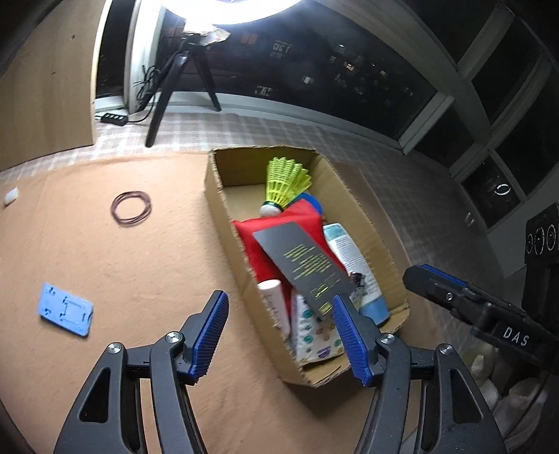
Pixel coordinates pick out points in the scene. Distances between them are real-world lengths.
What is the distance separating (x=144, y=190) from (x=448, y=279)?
324 millimetres

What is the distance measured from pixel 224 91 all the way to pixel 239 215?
0.344 meters

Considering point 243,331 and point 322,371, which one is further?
point 243,331

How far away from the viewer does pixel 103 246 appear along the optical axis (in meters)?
0.179

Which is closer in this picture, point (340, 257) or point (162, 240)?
point (162, 240)

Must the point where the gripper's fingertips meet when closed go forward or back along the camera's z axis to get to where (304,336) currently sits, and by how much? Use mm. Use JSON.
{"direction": "forward", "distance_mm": 42}

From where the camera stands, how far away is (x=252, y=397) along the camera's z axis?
0.540 ft

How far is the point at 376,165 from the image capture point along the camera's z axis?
0.521 metres

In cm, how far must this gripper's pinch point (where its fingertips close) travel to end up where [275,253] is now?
6.4

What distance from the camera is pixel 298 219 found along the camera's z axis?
0.738 feet

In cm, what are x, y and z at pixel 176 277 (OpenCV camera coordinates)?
(-10.7, 4.0, 20.0)

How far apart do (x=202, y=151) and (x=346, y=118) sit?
1.577 ft

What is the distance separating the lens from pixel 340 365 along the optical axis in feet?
0.515

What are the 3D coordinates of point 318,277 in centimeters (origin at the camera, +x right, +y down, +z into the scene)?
(3.4, 3.4, 18.8)

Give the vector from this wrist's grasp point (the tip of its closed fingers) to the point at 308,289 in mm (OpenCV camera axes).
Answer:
(24, 8, 49)

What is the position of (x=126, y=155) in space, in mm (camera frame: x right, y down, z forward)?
(-235, -128, 249)

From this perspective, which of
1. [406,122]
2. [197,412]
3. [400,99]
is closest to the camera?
[197,412]

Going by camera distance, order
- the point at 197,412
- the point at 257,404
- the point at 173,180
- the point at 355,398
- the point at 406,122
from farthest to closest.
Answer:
the point at 406,122 > the point at 173,180 > the point at 355,398 > the point at 257,404 > the point at 197,412

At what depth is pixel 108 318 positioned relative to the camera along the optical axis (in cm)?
14.9

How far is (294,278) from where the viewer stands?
0.595 feet

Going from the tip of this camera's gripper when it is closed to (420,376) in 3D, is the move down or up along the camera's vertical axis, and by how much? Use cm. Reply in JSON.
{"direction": "down", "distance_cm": 1.9}

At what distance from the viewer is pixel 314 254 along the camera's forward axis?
0.660ft

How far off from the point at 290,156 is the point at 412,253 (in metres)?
0.306

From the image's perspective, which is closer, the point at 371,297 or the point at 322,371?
the point at 322,371

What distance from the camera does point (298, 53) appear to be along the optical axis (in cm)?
35.7

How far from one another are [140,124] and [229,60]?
0.749 feet

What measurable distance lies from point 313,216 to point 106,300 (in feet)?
0.792
